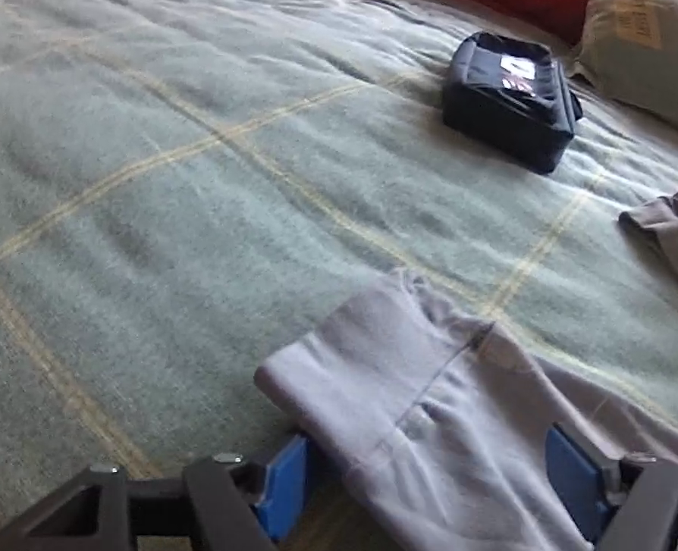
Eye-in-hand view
Camera-to-point column 440, row 540 range?
=> It's about 0.134 m away.
Camera-to-point column 365, row 469 range?
=> It's about 0.141 m away.
Camera-to-point column 340, row 215 range?
=> It's about 0.254 m away.
Camera-to-point column 193, row 343 range?
=> It's about 0.183 m away.
